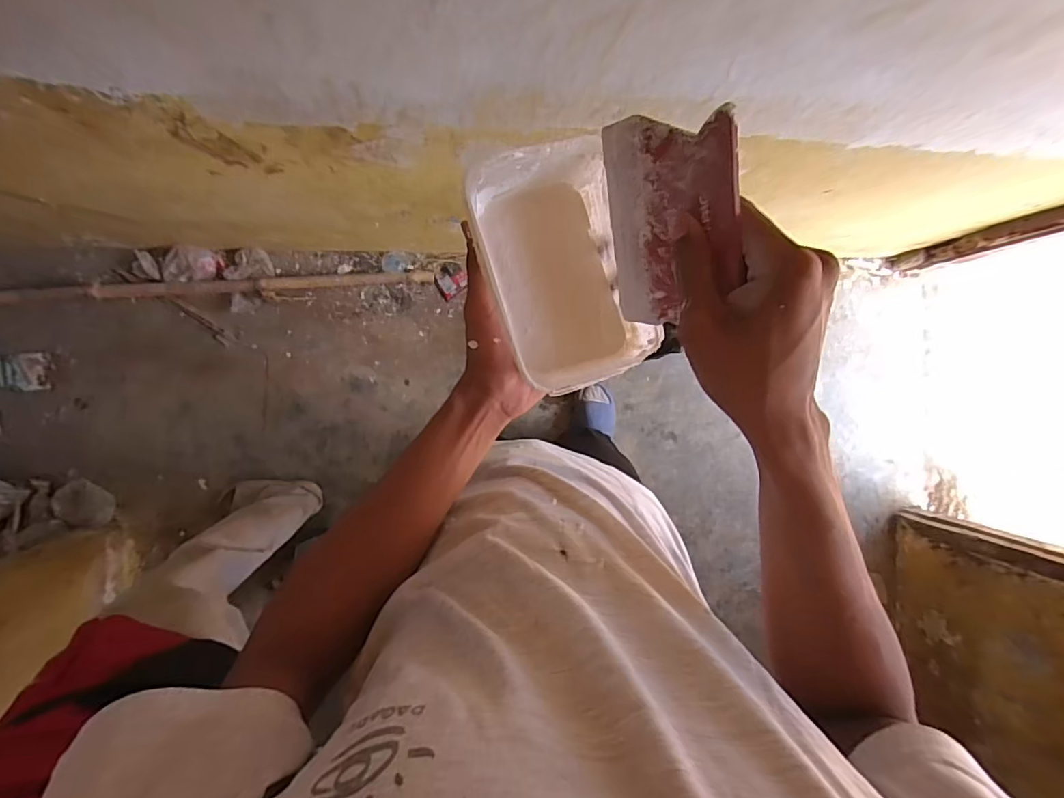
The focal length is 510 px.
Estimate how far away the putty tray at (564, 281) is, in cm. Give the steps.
Endpoints: (522, 147), (601, 381)
Actual size ≈ 18.8 cm
Size in the image = sqrt((601 - 522)^2 + (381 - 147)^2) = 247 px
Depth = focal length * actual size / size in the image = 510 * 18.8 / 247 = 38.8 cm
